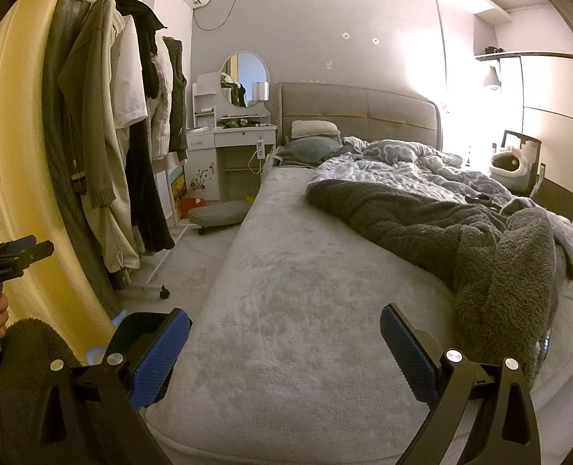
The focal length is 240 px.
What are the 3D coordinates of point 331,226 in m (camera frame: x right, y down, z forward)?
(0.117, -0.017, 0.612)

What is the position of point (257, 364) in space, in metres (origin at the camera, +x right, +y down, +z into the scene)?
(-0.035, 0.158, 0.254)

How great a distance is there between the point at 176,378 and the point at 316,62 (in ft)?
7.366

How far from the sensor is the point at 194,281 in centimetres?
109.0

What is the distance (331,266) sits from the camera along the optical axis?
44.8cm

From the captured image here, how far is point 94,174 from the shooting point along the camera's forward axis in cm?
47.4

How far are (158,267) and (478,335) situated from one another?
53.15 inches

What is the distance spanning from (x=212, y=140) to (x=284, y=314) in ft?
5.570

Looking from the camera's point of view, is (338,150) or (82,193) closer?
(82,193)

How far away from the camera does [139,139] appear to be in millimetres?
658

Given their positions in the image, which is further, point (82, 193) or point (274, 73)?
point (274, 73)

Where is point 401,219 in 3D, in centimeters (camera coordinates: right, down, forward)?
(27.7, -3.2, 52.7)

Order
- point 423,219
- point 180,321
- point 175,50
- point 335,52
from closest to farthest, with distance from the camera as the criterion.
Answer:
point 180,321, point 423,219, point 175,50, point 335,52

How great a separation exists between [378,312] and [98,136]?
77.0 cm

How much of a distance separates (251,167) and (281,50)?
43.77 inches

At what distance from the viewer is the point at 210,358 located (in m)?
0.261

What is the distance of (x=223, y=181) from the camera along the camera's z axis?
6.347 ft

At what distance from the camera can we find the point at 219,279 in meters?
0.432

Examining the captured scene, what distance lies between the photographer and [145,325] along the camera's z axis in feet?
1.711

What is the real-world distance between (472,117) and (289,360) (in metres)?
2.724

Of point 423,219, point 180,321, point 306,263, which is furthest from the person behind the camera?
point 423,219

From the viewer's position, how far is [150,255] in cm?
121.9

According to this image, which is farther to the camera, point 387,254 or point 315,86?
point 315,86
